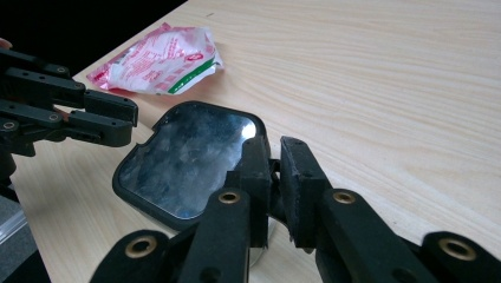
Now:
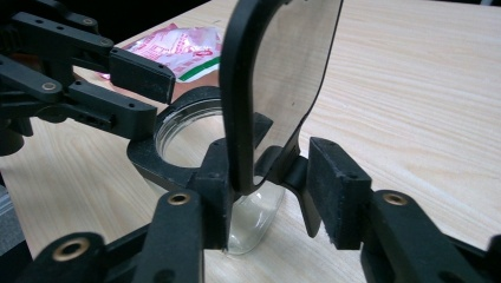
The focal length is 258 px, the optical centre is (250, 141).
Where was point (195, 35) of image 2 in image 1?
[185, 38]
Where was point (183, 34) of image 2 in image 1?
[173, 38]
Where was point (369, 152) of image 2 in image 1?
[367, 154]
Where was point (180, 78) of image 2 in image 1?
[169, 90]
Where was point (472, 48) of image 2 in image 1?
[483, 21]
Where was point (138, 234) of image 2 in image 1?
on the gripper
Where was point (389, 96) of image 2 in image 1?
[389, 87]
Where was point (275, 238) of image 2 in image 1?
[272, 253]
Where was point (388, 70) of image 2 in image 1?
[388, 56]
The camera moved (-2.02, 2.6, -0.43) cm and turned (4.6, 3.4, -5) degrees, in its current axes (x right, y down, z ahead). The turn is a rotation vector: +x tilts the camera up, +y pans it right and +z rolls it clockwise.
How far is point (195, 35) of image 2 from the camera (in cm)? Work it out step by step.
In image 1: (185, 38)
Lens distortion: small
Corrected for the turn = (185, 38) rotated by (-4.6, -3.4, 5) degrees = (179, 54)
Disparity in y = 54 − 35 = 19 px
Pixels from centre = 54 − 141 = -87 px
Depth = (focal length × move down − pixels from centre × move ahead) ÷ disparity = (258 × 2.6 − (-87) × (-0.43)) ÷ 19 = (670.8 − 37.41) ÷ 19 = 633.39 ÷ 19 = 33.3 cm
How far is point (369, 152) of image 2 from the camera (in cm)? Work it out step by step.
In image 1: (367, 154)
Lens distortion: small
Corrected for the turn = (367, 154) rotated by (-4.6, -3.4, 5) degrees = (348, 184)
Disparity in y = 184 − 152 = 32 px
Pixels from centre = 184 − 141 = 43 px
Depth = (focal length × move down − pixels from centre × move ahead) ÷ disparity = (258 × 2.6 − 43 × (-0.43)) ÷ 32 = (670.8 − (-18.49)) ÷ 32 = 689.29 ÷ 32 = 21.5 cm
